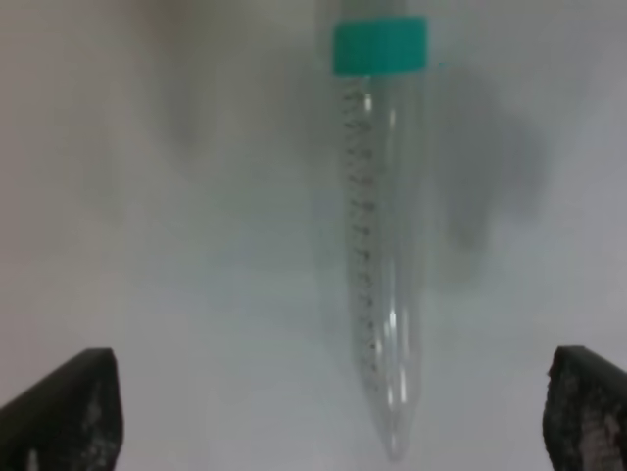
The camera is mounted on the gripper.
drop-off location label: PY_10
**Range to the table at pixel x=147, y=244? Round it.**
16 cm

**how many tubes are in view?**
Just one

**Please estimate how far the table at pixel x=147, y=244 lies from point x=435, y=415. Round it.**
10 cm

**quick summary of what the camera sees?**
A clear graduated tube with a teal cap and a tapered end is on a pale surface, with dark gripper tips at the lower corners.

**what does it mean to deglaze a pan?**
Loosening browned bits with liquid

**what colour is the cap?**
Teal green

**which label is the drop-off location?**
The drop-off location is PY_10.

